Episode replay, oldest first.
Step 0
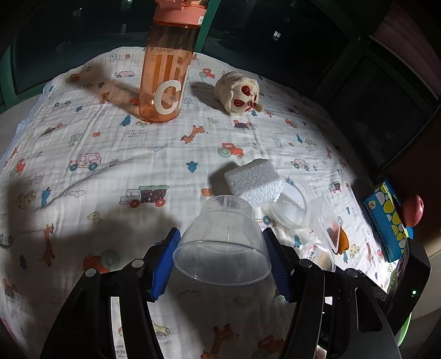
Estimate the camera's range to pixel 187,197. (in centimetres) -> About 20 centimeters.
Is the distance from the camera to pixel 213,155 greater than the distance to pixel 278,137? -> Nope.
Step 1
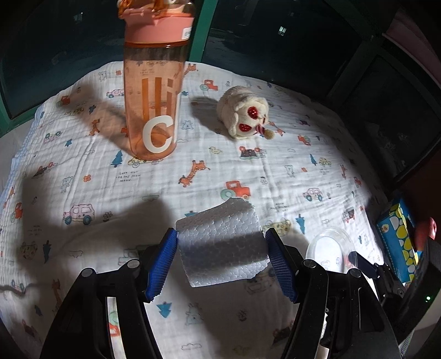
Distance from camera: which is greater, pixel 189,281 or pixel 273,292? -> Pixel 273,292.
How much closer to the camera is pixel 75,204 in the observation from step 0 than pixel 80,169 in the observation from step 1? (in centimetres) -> 5 centimeters.
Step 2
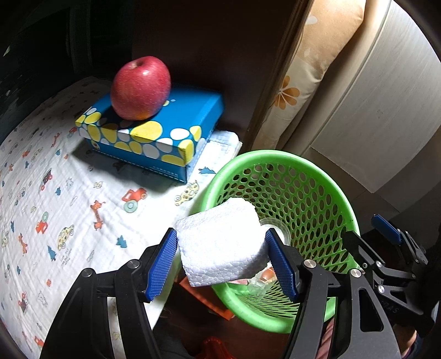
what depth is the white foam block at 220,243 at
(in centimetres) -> About 11 centimeters.
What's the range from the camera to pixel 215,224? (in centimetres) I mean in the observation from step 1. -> About 12 centimeters.
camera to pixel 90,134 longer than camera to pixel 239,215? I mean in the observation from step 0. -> Yep.
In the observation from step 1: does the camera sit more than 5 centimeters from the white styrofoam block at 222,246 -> Yep.
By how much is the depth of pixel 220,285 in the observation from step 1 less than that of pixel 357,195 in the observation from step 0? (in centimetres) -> 18 centimeters.
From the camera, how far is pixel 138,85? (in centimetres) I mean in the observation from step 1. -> About 13 centimeters.
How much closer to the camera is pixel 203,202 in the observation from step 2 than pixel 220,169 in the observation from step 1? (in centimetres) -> 6 centimeters.
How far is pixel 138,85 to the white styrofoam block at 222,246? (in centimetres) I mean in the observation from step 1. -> About 17 centimeters.
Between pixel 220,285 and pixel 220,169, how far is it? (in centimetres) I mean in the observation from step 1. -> About 16 centimeters.
